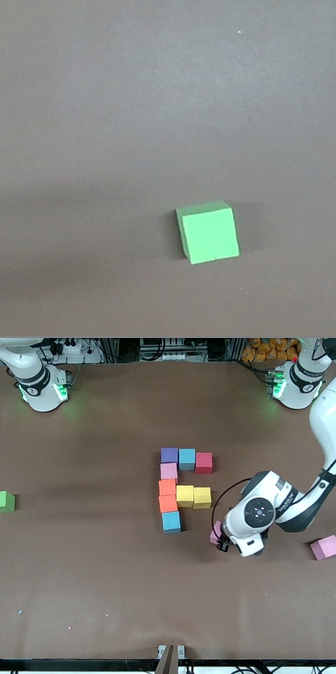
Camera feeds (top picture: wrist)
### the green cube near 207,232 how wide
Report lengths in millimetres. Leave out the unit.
67

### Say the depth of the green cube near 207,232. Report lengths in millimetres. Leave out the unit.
556

